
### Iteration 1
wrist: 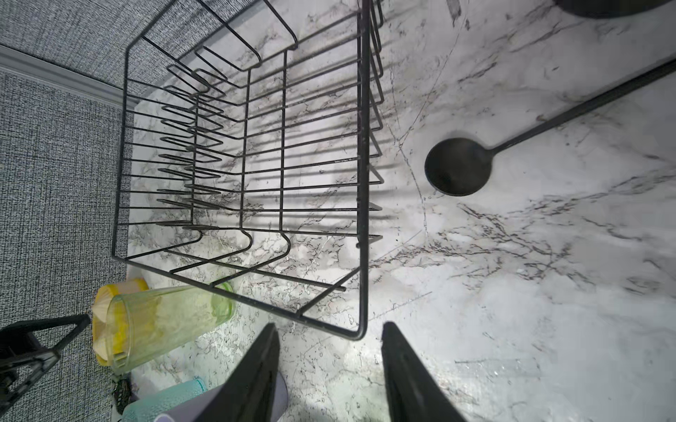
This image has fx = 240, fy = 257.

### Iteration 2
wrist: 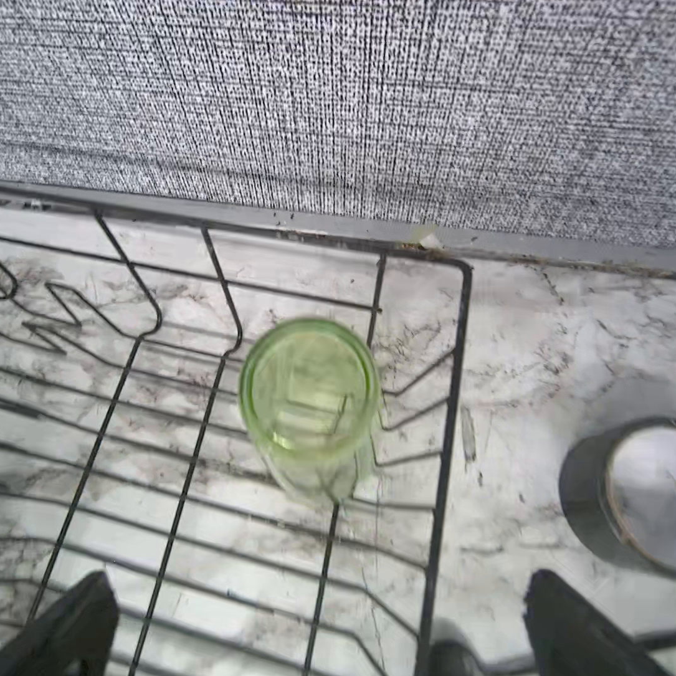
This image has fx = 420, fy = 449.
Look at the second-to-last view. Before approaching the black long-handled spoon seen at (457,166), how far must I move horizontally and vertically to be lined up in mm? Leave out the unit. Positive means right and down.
(110, -24)

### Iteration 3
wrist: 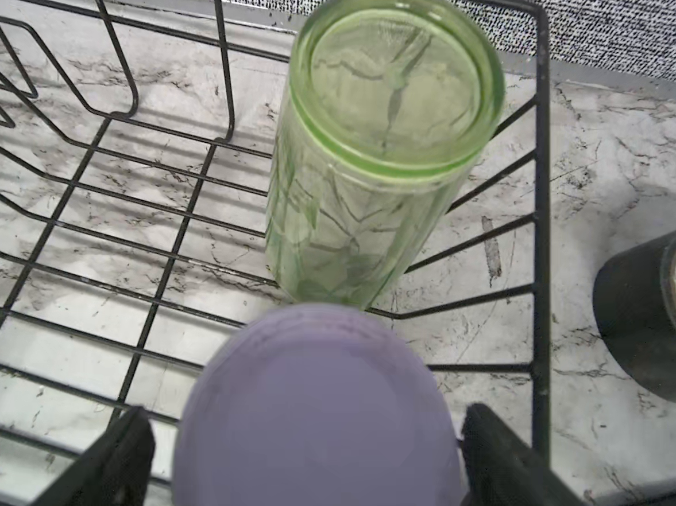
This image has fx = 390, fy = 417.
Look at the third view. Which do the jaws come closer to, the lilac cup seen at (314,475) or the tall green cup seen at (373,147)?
lilac cup
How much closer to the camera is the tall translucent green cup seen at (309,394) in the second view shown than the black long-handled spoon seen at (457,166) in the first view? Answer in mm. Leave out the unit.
33
